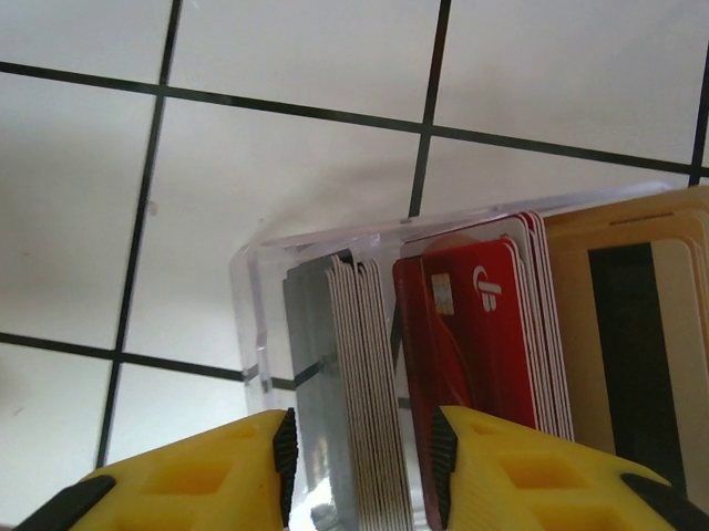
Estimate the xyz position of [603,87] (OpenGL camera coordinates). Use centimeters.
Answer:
(9.2, 6.7, -16.0)

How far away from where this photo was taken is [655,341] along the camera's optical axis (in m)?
0.089

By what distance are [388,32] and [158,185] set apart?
0.335ft

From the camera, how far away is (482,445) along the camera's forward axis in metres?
0.072

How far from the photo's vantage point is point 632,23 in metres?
0.160

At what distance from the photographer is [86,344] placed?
16.0 centimetres

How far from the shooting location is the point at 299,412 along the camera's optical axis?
0.158 meters

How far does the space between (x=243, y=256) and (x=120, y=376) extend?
0.209 feet

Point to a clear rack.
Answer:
(249,288)

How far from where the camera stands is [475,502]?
67mm

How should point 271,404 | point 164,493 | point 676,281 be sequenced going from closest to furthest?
1. point 164,493
2. point 676,281
3. point 271,404

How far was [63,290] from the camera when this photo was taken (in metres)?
0.161

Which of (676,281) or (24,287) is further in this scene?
(24,287)

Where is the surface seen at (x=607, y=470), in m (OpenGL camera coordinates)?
(0.037, -0.030, -0.064)

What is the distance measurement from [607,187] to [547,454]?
12.4 cm

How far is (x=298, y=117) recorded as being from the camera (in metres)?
0.161

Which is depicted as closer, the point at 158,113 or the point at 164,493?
the point at 164,493

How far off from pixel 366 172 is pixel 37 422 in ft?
0.500
